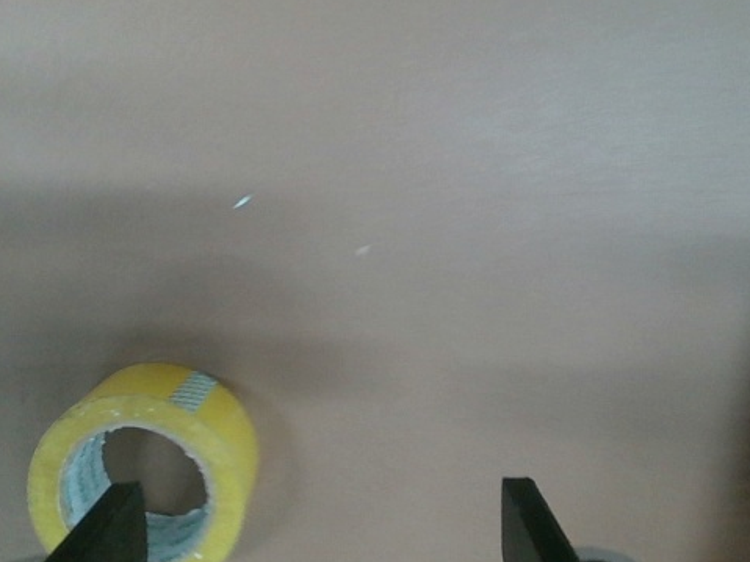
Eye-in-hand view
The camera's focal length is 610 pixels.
left shift needed to align gripper with the tape at [174, 401]? True or false?
Answer: True.
I need the approach-axis distance from the fingertips to the tape at [174, 401]. Give it in centimeters. No need to be exact.
Answer: In the pointing direction, the distance still to close between the jaws and the tape at [174, 401] is 11cm.
